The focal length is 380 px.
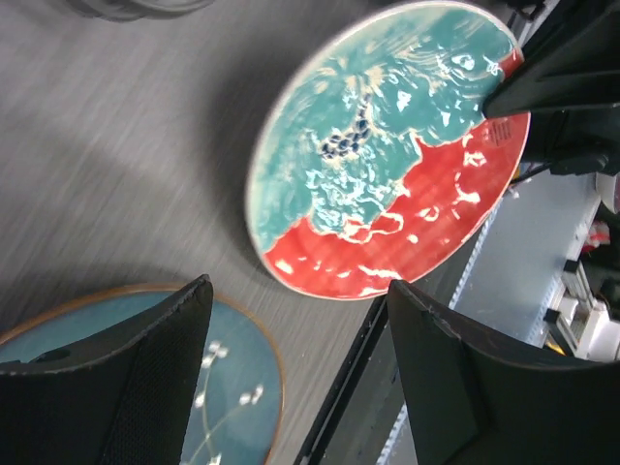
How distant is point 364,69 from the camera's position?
214 millimetres

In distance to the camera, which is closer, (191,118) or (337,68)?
(337,68)

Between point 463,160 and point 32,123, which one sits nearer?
point 32,123

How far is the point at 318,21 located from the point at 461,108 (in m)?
0.118

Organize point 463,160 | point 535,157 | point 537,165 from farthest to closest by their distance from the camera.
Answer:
point 537,165
point 535,157
point 463,160

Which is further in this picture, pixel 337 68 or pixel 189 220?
pixel 189 220

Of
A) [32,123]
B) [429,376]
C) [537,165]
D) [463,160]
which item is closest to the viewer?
[429,376]

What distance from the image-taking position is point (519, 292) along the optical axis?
644 mm

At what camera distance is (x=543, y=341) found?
0.798 metres

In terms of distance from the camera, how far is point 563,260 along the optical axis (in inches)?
30.30

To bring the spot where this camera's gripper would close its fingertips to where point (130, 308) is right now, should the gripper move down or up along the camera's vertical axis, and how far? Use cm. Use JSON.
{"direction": "down", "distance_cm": 2.1}

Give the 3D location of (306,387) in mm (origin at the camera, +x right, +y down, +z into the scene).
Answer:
(-4, 139, 346)

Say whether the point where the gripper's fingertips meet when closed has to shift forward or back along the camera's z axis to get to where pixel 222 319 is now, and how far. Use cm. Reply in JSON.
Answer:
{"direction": "forward", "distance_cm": 9.0}

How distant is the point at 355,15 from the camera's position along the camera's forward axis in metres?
0.289

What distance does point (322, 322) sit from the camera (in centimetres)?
33.9

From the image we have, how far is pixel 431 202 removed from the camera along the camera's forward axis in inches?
11.88

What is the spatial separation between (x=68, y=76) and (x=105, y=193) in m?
0.059

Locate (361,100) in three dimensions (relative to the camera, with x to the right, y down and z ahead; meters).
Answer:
(0.031, -0.081, 0.230)

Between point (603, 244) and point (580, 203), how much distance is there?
2.835 m

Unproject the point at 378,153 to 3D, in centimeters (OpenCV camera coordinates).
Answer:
(4.6, -5.6, 26.1)

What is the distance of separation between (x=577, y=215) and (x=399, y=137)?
0.705 metres

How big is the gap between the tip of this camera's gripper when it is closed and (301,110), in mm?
106

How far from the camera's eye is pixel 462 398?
79 millimetres

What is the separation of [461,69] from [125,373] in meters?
0.247

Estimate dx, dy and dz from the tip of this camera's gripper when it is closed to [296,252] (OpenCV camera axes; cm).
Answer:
(-0.7, -0.6, 12.2)

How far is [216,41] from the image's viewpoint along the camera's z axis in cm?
22.5

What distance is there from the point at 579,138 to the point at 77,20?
0.424 m
